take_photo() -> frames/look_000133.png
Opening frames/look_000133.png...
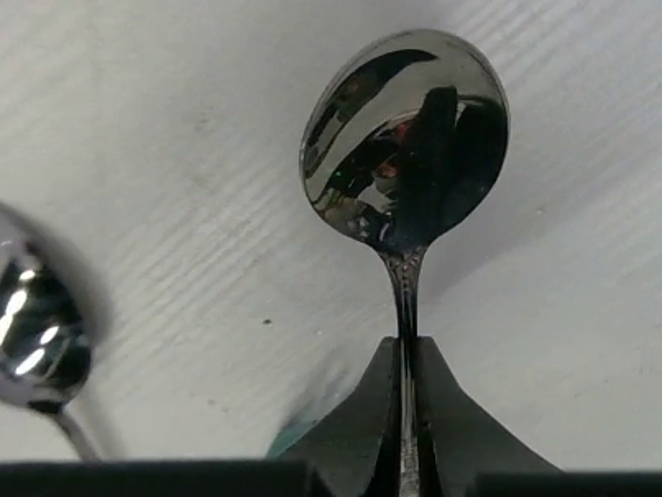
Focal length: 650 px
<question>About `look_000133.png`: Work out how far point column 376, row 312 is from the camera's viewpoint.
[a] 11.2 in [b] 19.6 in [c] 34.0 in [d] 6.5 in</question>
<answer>d</answer>
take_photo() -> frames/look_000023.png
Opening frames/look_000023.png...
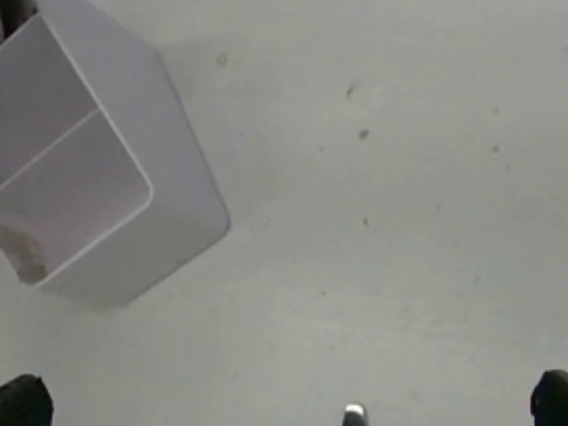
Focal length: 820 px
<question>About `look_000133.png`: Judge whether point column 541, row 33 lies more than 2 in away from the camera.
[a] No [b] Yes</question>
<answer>b</answer>
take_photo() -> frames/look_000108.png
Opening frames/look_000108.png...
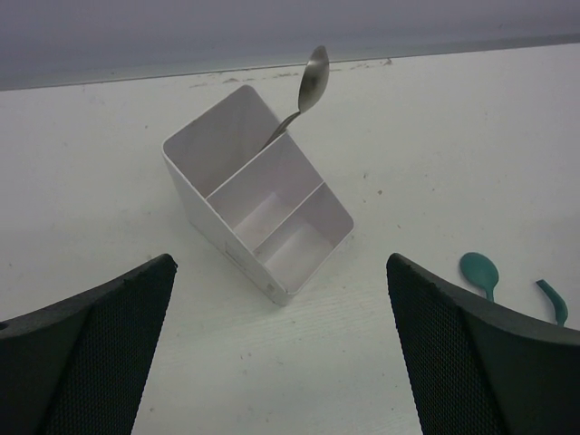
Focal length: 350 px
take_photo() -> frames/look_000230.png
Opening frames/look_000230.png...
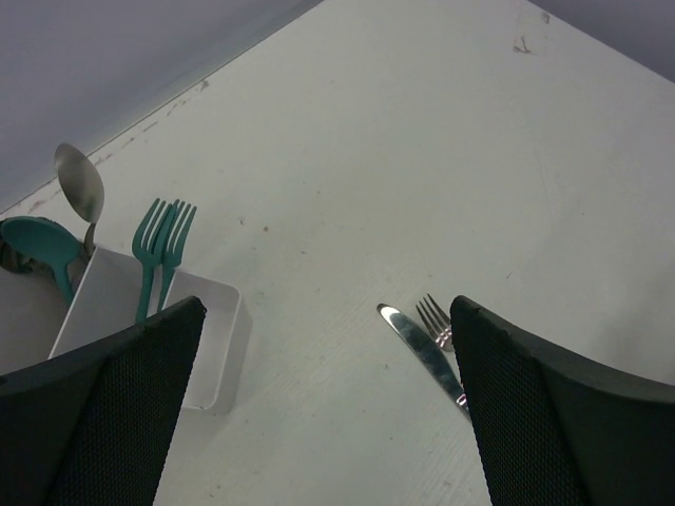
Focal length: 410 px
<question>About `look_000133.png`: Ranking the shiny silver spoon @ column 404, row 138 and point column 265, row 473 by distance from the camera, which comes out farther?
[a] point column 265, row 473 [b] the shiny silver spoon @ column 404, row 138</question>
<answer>b</answer>
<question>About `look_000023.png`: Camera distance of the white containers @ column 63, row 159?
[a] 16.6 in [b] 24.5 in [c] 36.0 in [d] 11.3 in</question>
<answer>a</answer>
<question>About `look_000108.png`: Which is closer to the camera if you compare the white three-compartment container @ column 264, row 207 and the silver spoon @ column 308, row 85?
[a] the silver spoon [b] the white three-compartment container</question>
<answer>a</answer>
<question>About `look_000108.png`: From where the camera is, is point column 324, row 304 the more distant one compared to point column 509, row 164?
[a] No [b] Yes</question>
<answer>a</answer>
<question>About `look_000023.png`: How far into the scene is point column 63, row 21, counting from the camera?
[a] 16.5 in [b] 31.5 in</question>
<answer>a</answer>
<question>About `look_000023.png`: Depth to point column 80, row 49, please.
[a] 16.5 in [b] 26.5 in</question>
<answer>a</answer>
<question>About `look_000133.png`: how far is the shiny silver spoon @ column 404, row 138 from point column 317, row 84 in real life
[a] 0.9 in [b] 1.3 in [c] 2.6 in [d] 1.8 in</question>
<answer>a</answer>
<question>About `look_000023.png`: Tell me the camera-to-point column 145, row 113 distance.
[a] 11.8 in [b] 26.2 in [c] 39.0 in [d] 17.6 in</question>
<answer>d</answer>
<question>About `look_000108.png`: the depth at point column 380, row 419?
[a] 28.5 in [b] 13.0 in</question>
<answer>b</answer>
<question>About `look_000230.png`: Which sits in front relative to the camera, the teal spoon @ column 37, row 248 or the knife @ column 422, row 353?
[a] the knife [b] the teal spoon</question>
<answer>b</answer>
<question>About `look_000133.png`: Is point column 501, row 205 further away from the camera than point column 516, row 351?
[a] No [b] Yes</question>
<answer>a</answer>
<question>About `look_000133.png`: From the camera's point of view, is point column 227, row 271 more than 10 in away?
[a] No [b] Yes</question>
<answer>a</answer>
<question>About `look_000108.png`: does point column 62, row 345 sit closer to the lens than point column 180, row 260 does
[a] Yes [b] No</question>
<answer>a</answer>
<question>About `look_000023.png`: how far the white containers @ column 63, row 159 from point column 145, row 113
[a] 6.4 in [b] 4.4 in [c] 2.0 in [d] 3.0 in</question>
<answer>c</answer>
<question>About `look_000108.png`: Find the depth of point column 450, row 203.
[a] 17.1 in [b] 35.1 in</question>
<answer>a</answer>
